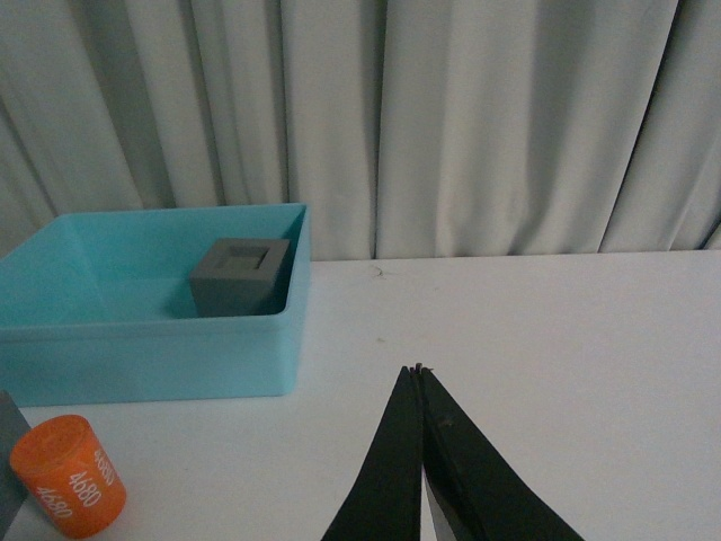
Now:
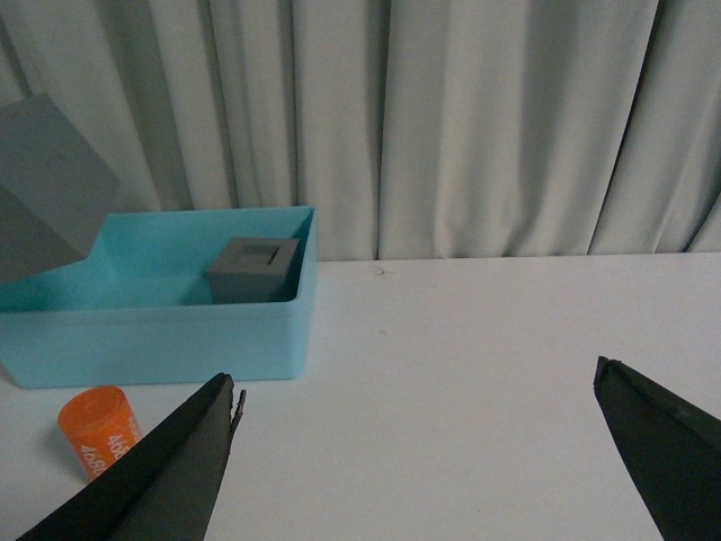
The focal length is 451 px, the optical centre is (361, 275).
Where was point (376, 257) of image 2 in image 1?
[374, 256]
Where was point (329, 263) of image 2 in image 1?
[323, 262]
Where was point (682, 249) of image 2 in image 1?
[698, 246]
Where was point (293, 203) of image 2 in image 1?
[284, 198]
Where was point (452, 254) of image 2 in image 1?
[454, 252]
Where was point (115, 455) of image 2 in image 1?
[79, 495]
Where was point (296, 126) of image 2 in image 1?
[286, 116]
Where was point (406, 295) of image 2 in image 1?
[406, 299]
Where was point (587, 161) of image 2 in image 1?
[601, 154]
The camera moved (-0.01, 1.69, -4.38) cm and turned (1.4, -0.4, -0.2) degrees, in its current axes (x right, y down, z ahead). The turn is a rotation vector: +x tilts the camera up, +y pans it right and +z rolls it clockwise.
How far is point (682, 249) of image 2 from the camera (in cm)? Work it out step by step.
Match in image 1: (698, 246)
Lens distortion: small
With the camera's turn undone = (698, 246) rotated by (-1.4, 0.4, 0.2) degrees = (703, 258)
Disparity in x = 703 − 682 = 21 px
Pixels from centre = 703 − 361 = 342 px
Depth = (focal length × move right − pixels from centre × move ahead) ÷ disparity = (451 × (-0.01) − 342 × (-4.38)) ÷ 21 = (-4.51 − (-1497.96)) ÷ 21 = 1493.45 ÷ 21 = 71.1 cm
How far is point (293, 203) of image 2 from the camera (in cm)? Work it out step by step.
Match in image 1: (284, 198)
Lens distortion: small
With the camera's turn undone = (284, 198) rotated by (-1.4, 0.4, 0.2) degrees = (288, 209)
Disparity in y = 209 − 203 = 6 px, too small to triangulate
Estimated depth ≈ 64.0 cm
